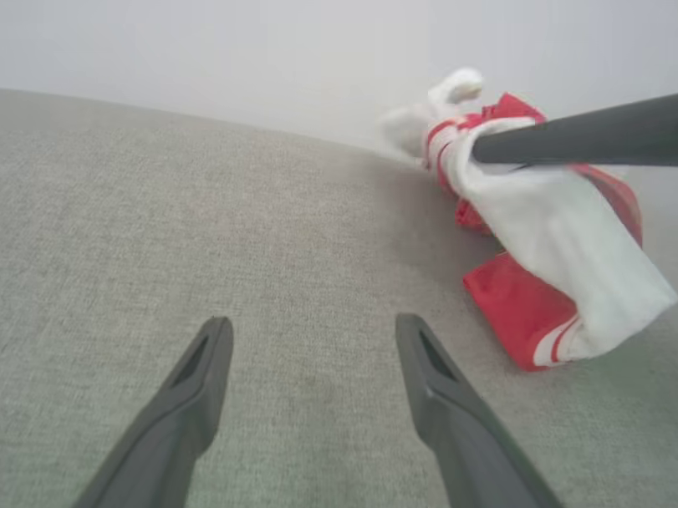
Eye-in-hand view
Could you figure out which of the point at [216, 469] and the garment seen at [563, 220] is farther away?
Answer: garment seen at [563, 220]
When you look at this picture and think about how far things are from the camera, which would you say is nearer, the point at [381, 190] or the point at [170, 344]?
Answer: point at [170, 344]
